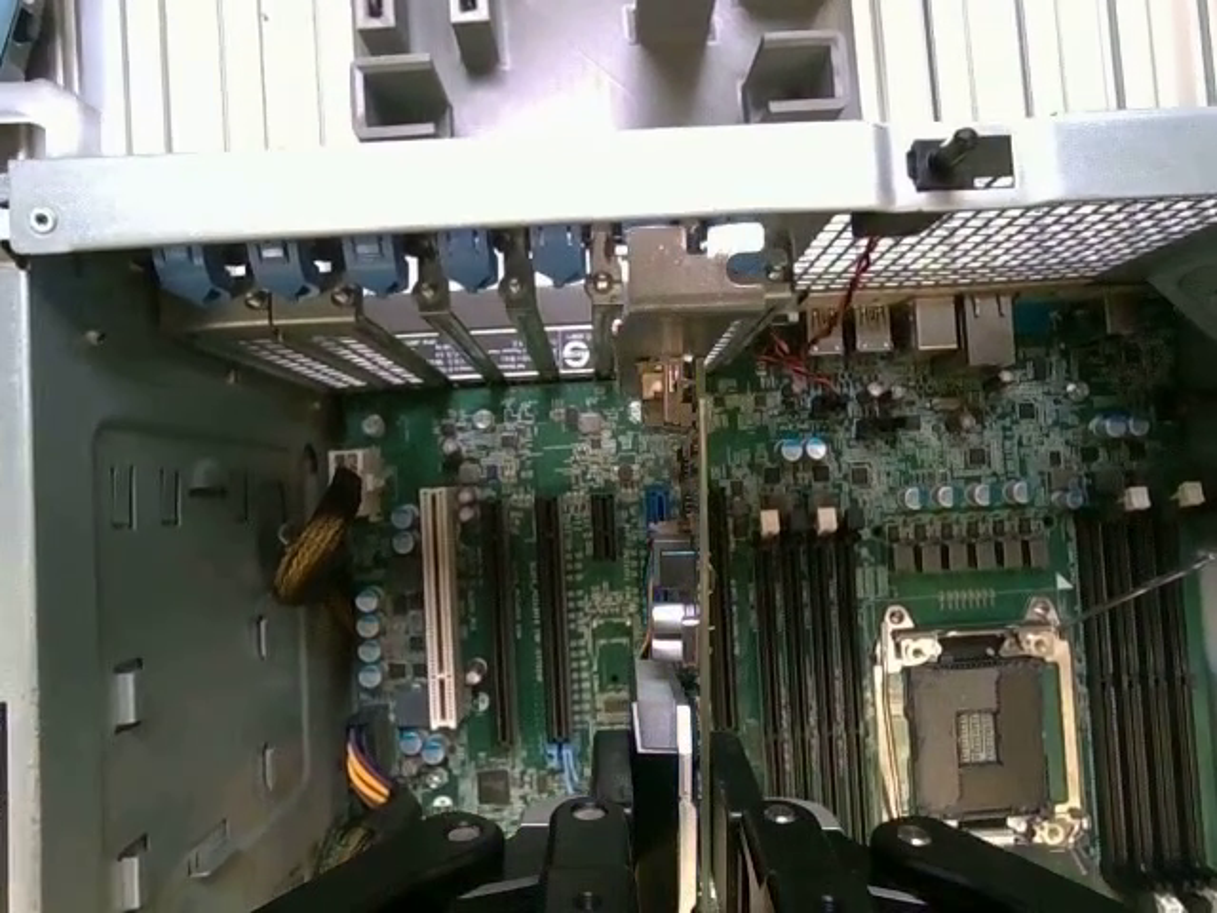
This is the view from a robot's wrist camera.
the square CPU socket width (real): 0.051 m
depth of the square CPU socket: 0.279 m
